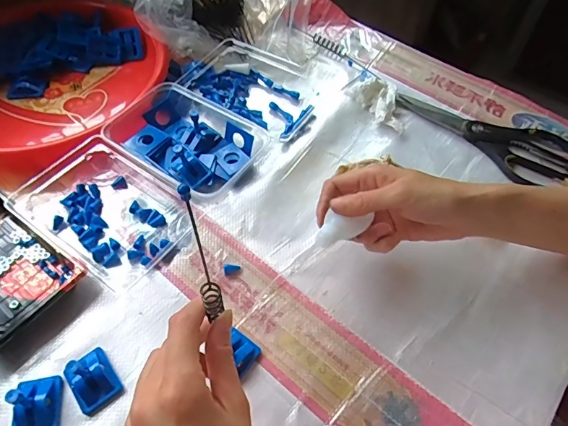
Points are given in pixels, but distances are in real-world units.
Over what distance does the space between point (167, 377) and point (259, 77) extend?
1.428 feet

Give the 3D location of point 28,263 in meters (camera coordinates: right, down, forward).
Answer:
(-0.250, 0.049, 0.416)

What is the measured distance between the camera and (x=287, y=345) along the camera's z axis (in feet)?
1.211

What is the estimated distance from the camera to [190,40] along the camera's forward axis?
22.83 inches

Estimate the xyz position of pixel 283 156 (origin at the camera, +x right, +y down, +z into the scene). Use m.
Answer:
(0.000, -0.068, 0.507)

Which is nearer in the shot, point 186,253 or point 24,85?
point 186,253

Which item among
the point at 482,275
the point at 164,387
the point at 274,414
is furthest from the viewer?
the point at 482,275

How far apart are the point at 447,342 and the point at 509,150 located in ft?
0.828

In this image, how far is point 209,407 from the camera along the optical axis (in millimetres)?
226

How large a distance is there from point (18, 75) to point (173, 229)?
328mm

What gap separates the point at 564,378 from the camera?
359mm

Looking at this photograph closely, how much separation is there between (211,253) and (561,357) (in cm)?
32.9

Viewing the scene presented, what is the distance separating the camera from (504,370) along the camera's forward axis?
0.362 m

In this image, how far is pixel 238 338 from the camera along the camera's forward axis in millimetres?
366

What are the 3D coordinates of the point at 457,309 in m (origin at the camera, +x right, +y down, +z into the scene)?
(0.161, 0.089, 0.393)

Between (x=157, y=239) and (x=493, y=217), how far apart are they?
0.316m

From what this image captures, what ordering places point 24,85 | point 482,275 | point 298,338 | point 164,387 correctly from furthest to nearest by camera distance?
point 24,85
point 482,275
point 298,338
point 164,387

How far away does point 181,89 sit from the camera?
0.510 metres

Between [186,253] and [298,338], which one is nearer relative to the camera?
[298,338]

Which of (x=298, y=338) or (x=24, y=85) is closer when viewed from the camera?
(x=298, y=338)

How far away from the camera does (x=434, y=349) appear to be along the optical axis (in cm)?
37.1

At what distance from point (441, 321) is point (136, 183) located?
0.344 meters

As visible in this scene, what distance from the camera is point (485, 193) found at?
35.3 cm
